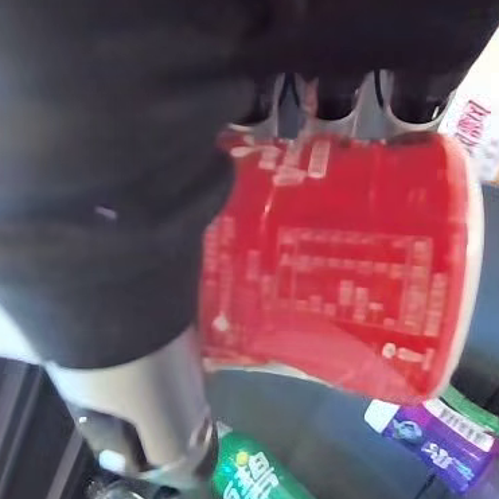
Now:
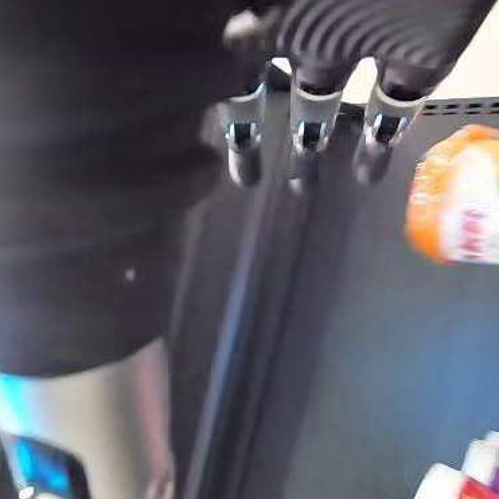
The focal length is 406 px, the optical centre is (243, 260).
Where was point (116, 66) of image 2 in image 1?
on the gripper
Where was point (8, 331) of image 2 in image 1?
on the gripper
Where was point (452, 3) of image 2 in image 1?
on the gripper
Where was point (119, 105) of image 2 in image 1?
on the gripper
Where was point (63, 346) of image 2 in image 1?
on the gripper
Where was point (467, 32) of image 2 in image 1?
on the gripper
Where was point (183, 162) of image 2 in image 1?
on the gripper
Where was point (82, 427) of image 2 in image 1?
on the gripper
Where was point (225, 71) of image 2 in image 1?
on the gripper
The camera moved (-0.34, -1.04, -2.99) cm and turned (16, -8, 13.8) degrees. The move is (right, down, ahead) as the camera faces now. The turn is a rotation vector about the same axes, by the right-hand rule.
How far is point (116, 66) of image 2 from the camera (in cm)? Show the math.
In image 1: it moves with the camera, so can't triangulate
Depth by eye ≈ 4.5 cm
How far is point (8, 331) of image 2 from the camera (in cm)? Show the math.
In image 1: it moves with the camera, so can't triangulate
Depth by eye ≈ 5.9 cm
